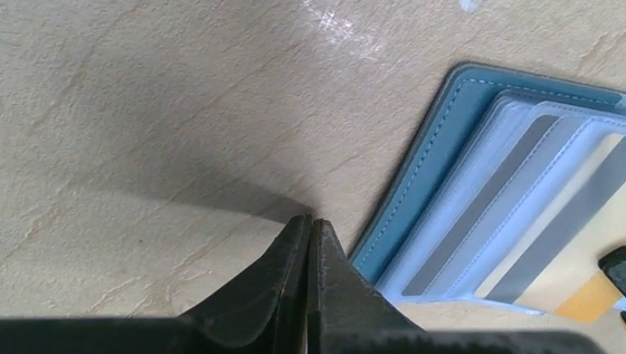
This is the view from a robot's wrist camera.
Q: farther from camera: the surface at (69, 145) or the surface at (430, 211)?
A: The surface at (430, 211).
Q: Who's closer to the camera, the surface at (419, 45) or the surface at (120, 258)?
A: The surface at (419, 45).
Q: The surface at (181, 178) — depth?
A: 5.2 inches.
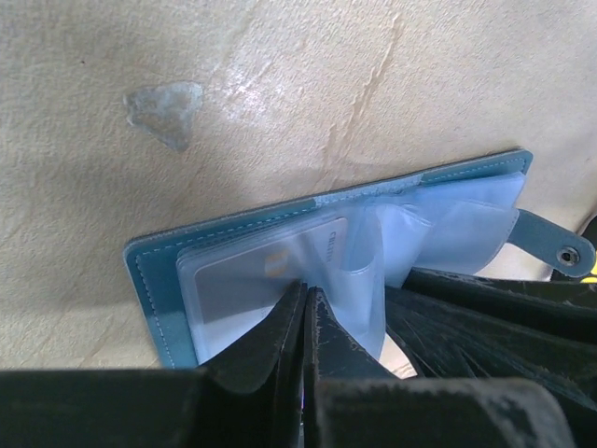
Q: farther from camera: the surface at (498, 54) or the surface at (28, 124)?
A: The surface at (498, 54).
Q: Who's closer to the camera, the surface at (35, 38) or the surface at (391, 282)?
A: The surface at (35, 38).
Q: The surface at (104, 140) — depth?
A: 3.6 inches.
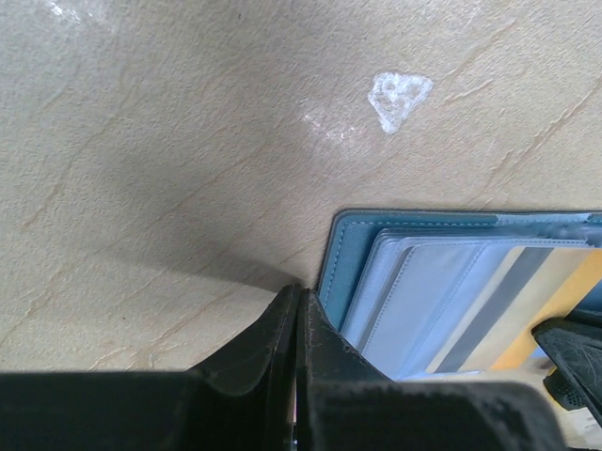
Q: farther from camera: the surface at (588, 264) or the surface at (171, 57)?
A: The surface at (588, 264).
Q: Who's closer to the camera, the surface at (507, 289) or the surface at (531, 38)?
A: The surface at (531, 38).
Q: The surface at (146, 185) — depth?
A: 4.4 inches.
